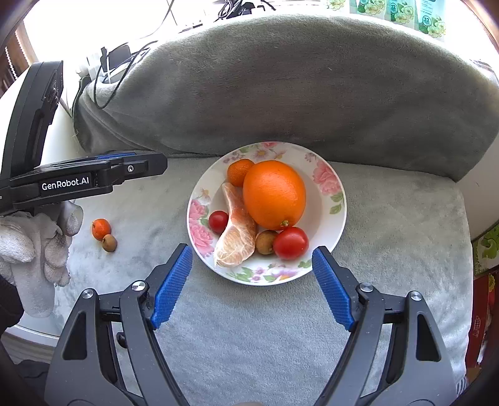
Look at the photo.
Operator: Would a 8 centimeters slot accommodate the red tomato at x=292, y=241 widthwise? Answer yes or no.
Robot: yes
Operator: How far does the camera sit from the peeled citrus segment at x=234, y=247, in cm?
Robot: The camera sees the peeled citrus segment at x=234, y=247 at a depth of 16.7 centimeters.
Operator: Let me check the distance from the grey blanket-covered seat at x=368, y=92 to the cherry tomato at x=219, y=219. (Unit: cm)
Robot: The estimated distance from the cherry tomato at x=219, y=219 to the grey blanket-covered seat at x=368, y=92 is 20.9 centimeters.
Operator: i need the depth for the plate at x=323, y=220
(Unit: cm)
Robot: The estimated depth of the plate at x=323, y=220 from the camera is 19.1 centimeters.
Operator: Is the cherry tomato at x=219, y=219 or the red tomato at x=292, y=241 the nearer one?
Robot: In this photo, of the cherry tomato at x=219, y=219 and the red tomato at x=292, y=241, the one closer to the camera is the red tomato.
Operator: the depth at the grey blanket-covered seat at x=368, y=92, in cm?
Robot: Measured from the camera, the grey blanket-covered seat at x=368, y=92 is 14.6 centimeters away.
